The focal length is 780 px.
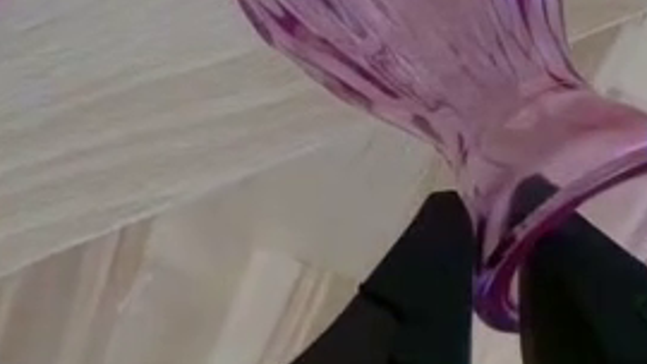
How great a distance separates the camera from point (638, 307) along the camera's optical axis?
69 millimetres

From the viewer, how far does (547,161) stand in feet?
0.321

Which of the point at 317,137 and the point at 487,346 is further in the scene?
the point at 317,137

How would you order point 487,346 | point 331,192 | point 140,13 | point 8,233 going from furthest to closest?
point 331,192
point 8,233
point 140,13
point 487,346

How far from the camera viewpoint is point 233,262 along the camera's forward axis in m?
0.280

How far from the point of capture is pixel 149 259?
0.924 feet

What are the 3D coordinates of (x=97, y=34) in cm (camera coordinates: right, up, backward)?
(-5.7, 3.8, -20.2)

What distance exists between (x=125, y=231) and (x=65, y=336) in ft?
0.162

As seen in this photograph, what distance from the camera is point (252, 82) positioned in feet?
0.672

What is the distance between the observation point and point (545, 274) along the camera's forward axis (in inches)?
3.11

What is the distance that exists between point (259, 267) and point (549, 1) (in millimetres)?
182

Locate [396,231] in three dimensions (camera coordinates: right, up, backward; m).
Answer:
(0.026, -0.017, -0.271)

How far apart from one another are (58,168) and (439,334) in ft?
0.567

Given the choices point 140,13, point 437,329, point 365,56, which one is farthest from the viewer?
point 140,13

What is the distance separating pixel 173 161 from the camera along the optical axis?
0.216 m

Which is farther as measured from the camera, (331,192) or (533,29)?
(331,192)

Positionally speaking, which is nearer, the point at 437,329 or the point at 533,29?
the point at 437,329

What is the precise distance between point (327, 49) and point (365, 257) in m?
0.157

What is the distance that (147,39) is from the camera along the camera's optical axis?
0.661ft

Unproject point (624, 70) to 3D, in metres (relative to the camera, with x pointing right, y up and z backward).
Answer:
(0.098, 0.036, -0.241)

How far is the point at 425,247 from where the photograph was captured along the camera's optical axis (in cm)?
8.5

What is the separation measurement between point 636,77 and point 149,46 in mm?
151
